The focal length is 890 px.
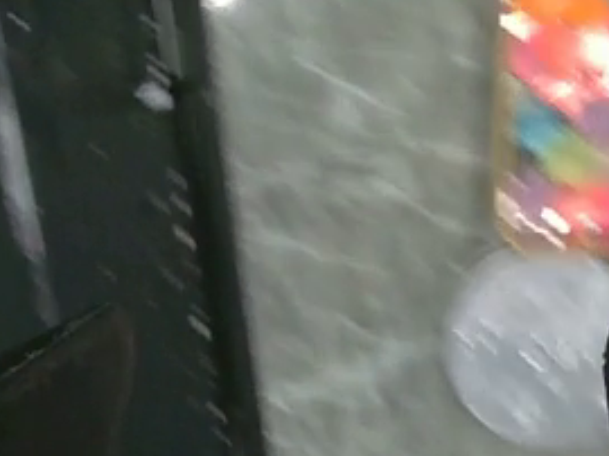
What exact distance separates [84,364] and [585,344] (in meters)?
0.265

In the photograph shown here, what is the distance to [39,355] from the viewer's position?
12.2 cm

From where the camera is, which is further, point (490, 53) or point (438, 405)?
point (438, 405)

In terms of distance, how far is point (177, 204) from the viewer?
368 mm

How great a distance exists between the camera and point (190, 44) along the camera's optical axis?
35.5 cm

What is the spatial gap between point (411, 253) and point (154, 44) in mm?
132

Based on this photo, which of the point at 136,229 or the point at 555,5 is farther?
the point at 136,229

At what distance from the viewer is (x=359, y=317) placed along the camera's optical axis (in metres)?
0.370

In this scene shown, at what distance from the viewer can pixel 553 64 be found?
328 mm

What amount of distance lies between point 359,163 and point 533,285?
8.6cm

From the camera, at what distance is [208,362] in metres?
0.380

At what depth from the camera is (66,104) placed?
362 millimetres

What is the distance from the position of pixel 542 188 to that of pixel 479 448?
11.7cm

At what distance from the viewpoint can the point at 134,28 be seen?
0.355m

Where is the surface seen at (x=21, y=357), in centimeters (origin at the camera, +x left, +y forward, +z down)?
(3.7, 12.1, 1.7)

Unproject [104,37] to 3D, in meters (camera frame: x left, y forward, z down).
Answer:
(0.077, 0.356, -0.075)

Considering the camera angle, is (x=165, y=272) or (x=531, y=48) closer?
(x=531, y=48)

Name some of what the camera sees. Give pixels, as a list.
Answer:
- clear round lid [540,342]
